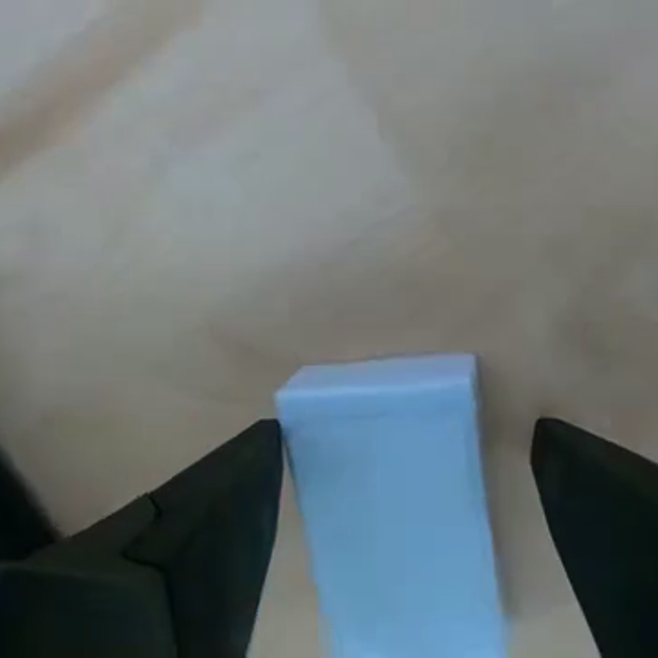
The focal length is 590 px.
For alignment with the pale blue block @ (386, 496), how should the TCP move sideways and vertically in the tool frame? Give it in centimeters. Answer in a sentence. The move is 0.4 centimeters to the left and 0.9 centimeters down.
